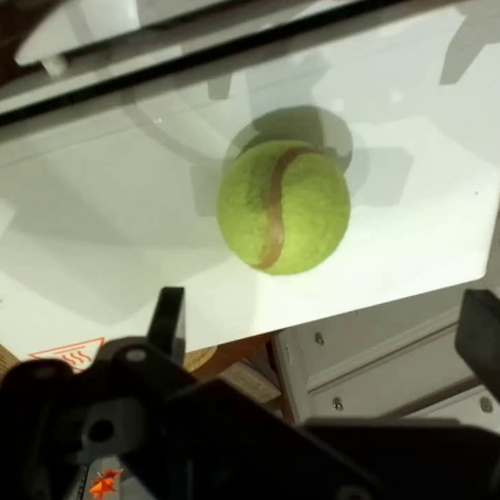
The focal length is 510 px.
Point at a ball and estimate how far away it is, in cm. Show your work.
Location: (283, 195)
Endpoints: (283, 140), (283, 274)
Size in pixels = 274 - 140 = 134 px
Actual size ≈ 6.2 cm
Distance from the camera = focal length × actual size / size in pixels = 510 × 6.2 / 134 = 23.6 cm
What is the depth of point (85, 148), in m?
0.24
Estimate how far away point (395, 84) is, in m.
0.24
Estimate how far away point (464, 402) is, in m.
1.39
